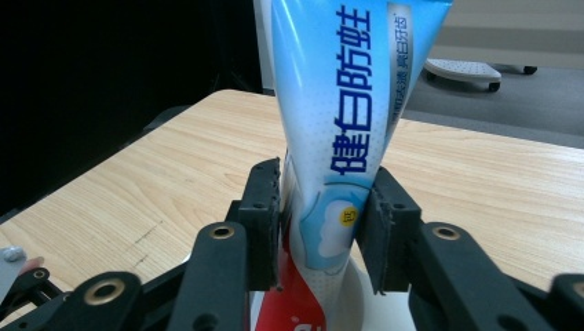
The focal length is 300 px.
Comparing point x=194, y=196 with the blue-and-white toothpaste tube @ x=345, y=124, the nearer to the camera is the blue-and-white toothpaste tube @ x=345, y=124.
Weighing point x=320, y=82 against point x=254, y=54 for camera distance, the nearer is point x=320, y=82.
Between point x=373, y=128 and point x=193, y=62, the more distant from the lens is point x=193, y=62.
